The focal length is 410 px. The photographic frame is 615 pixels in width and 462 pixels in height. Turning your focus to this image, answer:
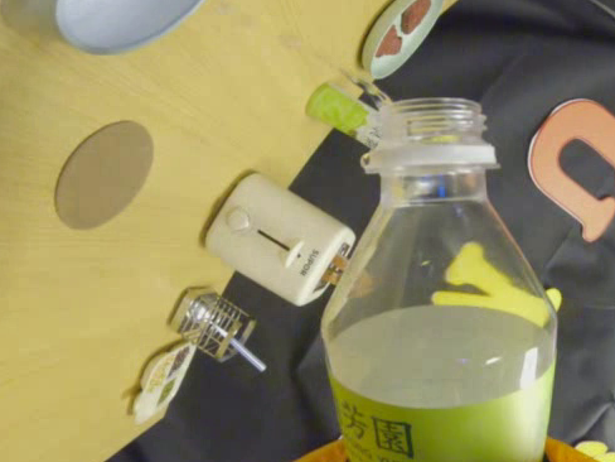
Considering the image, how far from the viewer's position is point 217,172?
1.979ft

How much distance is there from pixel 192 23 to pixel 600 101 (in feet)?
2.825

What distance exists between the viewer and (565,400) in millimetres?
736

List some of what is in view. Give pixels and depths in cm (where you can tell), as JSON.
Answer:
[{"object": "round brown coaster", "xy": [103, 173]}, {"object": "round dish", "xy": [402, 30], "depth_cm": 66.1}, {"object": "clear plastic bottle", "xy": [439, 355]}, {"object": "small clear jar", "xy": [214, 327]}]

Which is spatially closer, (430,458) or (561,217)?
(430,458)

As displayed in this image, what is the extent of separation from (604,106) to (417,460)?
974mm

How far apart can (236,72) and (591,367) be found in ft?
3.247

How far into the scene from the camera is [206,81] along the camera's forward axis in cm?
42.9

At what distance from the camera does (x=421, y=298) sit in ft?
0.293

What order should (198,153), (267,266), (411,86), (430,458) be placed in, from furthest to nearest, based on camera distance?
(411,86)
(267,266)
(198,153)
(430,458)

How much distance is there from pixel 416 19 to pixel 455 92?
210 mm

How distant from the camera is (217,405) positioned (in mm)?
855

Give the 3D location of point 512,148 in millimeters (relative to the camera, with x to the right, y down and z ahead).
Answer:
(412, -210, 757)

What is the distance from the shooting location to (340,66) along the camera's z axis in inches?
26.59

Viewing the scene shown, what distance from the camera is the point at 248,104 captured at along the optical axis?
550 millimetres

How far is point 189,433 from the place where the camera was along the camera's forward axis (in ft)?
2.762

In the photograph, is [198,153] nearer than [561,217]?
Yes

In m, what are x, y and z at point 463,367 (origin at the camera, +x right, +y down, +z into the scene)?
(0.033, 0.035, 0.080)
